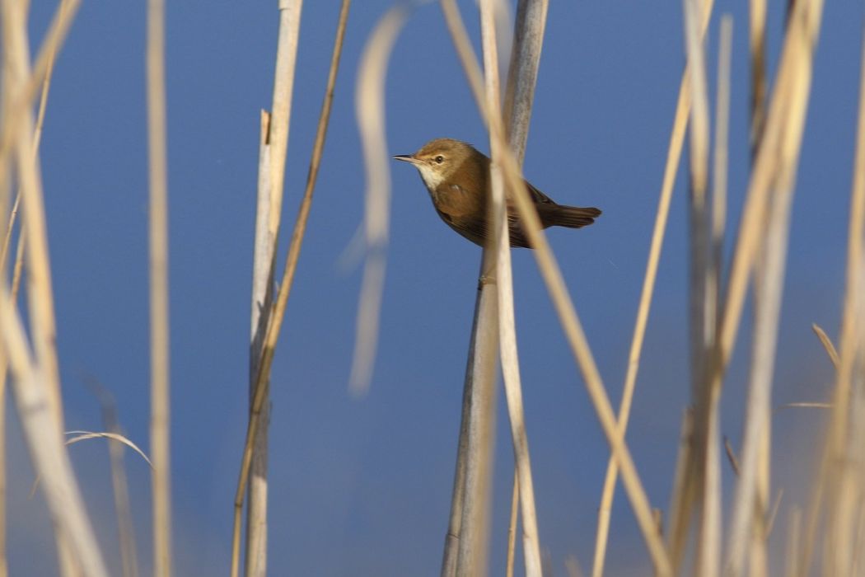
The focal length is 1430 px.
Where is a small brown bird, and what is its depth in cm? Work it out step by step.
Position in the image: (471, 192)
Edges: (395, 156), (591, 223)
Size in the image = sqrt((591 - 395)**2 + (223 - 156)**2) = 207 px
Actual size ~ 12.3 cm
Depth = focal length * actual size / size in the image = 1430 * 12.3 / 207 = 85.0 cm
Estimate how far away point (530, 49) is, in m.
0.59
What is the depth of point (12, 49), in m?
0.45
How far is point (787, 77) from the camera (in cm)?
43.4
